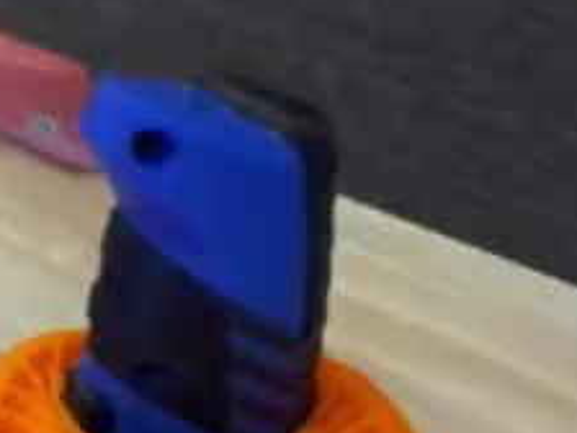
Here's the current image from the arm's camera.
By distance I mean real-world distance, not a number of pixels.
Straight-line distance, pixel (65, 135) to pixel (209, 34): 1.81 metres.
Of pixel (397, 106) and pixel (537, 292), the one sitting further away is pixel (397, 106).
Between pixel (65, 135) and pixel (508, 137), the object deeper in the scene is pixel (508, 137).
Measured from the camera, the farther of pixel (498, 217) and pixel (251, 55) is pixel (251, 55).
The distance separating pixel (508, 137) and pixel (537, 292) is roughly 1.55 metres.
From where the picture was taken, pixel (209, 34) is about 2.60 metres away.
